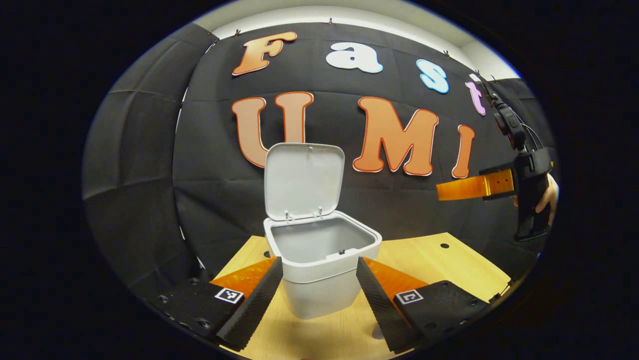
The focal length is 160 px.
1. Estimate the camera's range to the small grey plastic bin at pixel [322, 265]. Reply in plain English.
8.6 inches, roughly.
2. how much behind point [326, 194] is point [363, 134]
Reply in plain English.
Just about 4.1 inches.
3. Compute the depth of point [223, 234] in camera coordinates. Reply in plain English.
Close to 26.6 inches.
